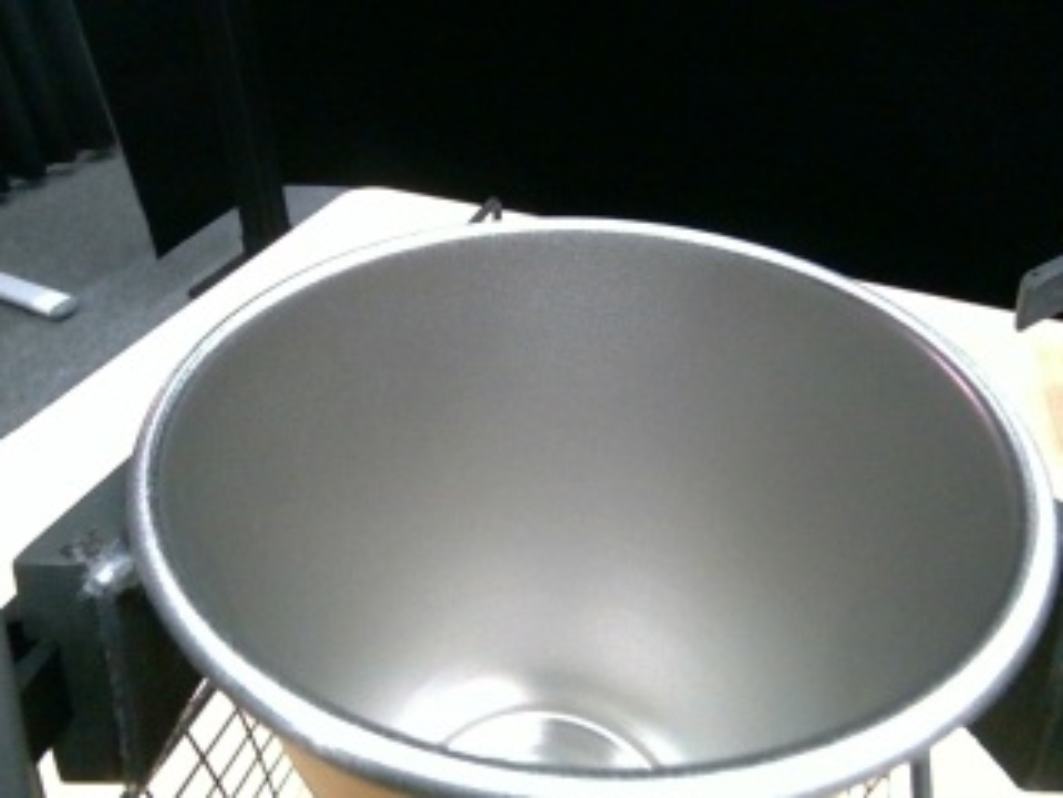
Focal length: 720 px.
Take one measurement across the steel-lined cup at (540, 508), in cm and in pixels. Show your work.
Actual size ≈ 7.4 cm
Endpoints: (127, 508), (1051, 508)
Apparent size = 1051 - 127 = 924 px
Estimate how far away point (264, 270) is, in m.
0.458
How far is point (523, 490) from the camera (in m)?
0.112
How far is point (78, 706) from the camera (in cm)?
7.0
